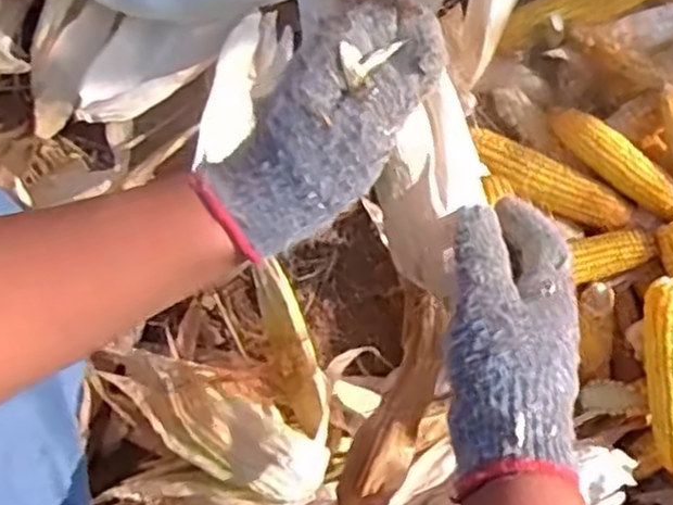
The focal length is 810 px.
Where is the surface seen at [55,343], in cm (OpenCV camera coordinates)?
(-13.0, 4.2, 39.2)

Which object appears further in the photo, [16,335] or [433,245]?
[433,245]

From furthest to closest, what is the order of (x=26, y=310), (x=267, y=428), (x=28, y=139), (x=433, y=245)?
(x=28, y=139)
(x=267, y=428)
(x=433, y=245)
(x=26, y=310)

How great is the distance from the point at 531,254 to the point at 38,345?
257mm

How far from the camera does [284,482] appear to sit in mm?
752

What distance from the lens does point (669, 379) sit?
75.1cm

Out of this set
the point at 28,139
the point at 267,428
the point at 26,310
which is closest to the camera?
the point at 26,310

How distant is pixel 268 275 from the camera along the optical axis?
32.20 inches

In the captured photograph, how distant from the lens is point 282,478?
75.2 cm

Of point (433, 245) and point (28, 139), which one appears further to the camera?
point (28, 139)

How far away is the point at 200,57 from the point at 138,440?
0.405 m

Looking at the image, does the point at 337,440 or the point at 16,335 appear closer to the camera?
the point at 16,335

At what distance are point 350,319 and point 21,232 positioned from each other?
1.732 feet

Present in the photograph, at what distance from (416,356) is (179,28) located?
0.452 meters

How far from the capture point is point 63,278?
1.259ft

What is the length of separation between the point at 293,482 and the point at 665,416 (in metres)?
0.360

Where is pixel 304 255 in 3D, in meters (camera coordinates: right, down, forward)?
(-0.033, 0.003, 0.875)

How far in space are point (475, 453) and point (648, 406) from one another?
0.473 m

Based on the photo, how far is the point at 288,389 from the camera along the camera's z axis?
79.7 cm

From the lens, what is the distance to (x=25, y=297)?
0.382 metres

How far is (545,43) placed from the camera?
2.839ft

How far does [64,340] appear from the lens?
393 millimetres

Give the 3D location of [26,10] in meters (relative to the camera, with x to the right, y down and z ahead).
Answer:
(-0.346, -0.272, 0.936)
